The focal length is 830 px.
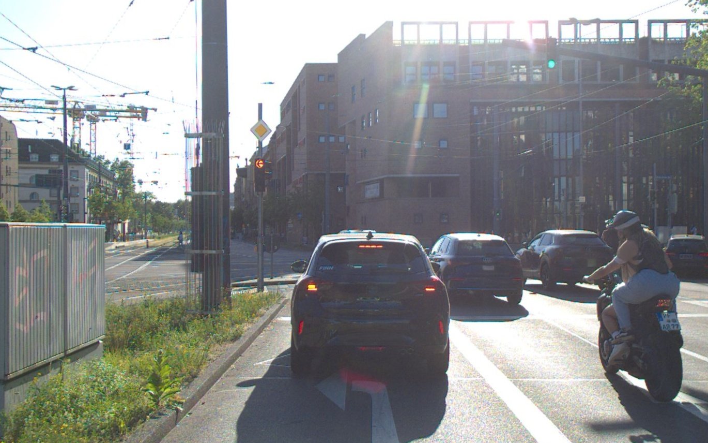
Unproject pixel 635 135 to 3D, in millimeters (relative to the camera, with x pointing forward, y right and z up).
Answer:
(73766, 25290, 7336)

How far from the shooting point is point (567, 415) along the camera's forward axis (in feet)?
23.1

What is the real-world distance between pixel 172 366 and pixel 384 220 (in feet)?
233

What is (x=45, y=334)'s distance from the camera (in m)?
6.74

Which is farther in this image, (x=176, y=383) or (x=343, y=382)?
(x=343, y=382)

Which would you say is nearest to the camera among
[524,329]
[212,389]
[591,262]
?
[212,389]

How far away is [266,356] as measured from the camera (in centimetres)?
1006

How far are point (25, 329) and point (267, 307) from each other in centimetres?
920

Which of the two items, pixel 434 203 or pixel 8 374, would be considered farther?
pixel 434 203

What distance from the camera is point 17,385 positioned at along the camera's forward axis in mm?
6299

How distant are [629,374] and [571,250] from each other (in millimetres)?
12478

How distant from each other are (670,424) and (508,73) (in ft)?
241

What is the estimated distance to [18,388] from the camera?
6.30 metres

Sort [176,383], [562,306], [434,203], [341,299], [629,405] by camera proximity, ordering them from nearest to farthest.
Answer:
1. [176,383]
2. [629,405]
3. [341,299]
4. [562,306]
5. [434,203]

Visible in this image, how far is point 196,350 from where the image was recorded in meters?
9.58

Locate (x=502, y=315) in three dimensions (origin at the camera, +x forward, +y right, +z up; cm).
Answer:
(1489, 267, -162)

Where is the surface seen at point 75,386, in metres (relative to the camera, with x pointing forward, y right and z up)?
(7.15, -2.34, -1.32)

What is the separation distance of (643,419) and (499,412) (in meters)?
1.19

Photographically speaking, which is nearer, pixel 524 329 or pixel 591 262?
pixel 524 329

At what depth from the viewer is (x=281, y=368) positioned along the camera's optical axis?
9058mm

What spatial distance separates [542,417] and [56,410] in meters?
3.89

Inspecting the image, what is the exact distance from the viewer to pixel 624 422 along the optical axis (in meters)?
6.75

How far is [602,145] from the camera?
7386 centimetres
